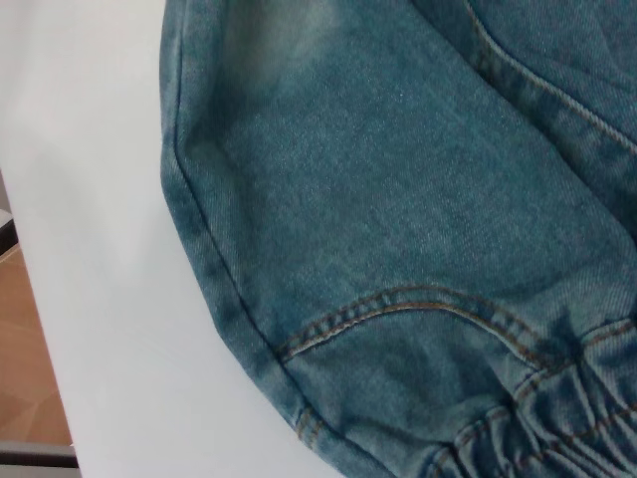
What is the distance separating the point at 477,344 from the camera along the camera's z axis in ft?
0.755

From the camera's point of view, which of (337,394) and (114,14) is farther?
(114,14)

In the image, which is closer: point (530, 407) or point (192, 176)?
point (530, 407)

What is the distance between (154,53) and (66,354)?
17.8cm

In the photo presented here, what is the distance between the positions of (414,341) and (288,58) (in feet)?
0.540

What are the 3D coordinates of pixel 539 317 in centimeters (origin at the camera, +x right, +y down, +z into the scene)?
(7.9, 2.8, 22.3)

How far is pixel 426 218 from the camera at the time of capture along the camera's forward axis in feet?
0.835

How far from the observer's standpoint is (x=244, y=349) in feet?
0.863

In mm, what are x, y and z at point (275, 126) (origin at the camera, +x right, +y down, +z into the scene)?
(-25, -57, 303)

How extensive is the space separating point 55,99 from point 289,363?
0.242 meters

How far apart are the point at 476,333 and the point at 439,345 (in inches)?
0.58

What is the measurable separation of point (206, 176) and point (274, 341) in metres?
0.092

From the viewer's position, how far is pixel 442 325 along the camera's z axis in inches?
9.34

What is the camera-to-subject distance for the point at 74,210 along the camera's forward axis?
0.338 meters

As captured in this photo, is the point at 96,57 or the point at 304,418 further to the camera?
the point at 96,57

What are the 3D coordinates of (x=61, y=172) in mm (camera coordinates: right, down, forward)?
(-153, -39, 353)

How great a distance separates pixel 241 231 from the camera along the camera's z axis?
0.932 feet

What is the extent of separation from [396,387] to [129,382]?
0.427 feet

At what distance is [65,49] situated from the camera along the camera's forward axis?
0.393m

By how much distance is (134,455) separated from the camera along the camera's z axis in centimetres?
27.1

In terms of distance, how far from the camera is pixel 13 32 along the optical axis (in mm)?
423
